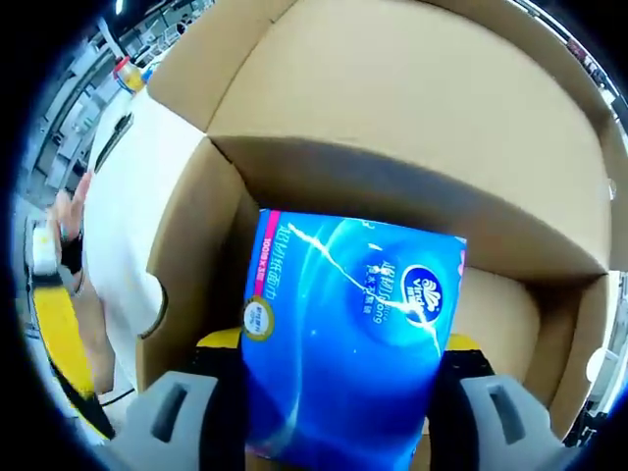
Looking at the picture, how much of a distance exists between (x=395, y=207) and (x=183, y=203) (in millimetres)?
89

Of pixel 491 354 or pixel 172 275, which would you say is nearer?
pixel 172 275

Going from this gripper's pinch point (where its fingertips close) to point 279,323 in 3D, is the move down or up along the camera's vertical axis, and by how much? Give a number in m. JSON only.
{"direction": "up", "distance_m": 0.024}

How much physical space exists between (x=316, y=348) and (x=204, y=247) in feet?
0.221

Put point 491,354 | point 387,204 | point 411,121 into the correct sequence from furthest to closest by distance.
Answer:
point 491,354
point 387,204
point 411,121

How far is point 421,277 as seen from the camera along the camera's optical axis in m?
0.070

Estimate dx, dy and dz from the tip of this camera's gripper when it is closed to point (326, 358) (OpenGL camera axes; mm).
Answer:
(-13, 12, 61)

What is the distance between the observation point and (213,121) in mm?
63

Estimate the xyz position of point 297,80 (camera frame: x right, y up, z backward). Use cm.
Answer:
(-1.3, 6.1, -6.1)

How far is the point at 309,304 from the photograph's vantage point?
0.070 meters

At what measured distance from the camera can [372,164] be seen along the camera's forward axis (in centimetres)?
6.5

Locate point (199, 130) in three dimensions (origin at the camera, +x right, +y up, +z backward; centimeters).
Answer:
(-5.3, 4.4, -6.2)

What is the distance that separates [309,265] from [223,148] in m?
0.060

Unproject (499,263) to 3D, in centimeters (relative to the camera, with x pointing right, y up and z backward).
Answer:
(11.9, -1.7, -10.9)

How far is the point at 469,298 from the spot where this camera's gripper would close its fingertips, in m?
0.096

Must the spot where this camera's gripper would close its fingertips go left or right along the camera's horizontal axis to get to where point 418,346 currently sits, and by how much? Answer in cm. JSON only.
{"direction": "right", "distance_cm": 2.2}

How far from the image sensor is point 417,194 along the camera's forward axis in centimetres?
7.3

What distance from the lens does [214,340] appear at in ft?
0.266

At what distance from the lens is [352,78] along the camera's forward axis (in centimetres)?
6.0

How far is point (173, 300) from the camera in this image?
0.067m

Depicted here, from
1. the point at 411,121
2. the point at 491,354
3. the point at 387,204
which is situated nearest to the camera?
the point at 411,121

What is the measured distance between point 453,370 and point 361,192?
86 millimetres

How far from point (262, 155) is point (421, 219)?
7.5 cm

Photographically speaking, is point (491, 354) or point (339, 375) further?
point (491, 354)

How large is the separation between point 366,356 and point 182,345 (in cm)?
9.2

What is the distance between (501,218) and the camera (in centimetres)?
6.5
